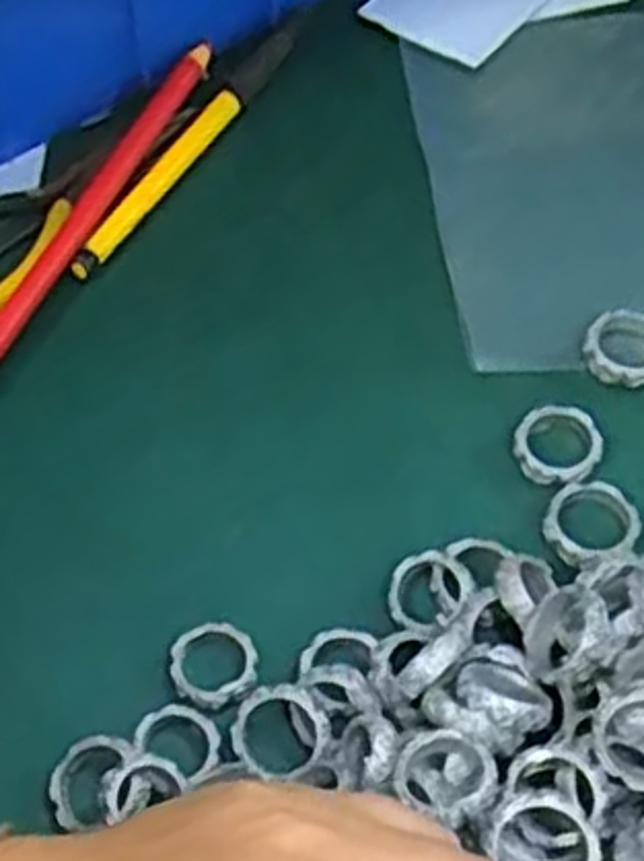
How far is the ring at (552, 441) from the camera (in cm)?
37.5
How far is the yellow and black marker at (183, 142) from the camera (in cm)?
44.1
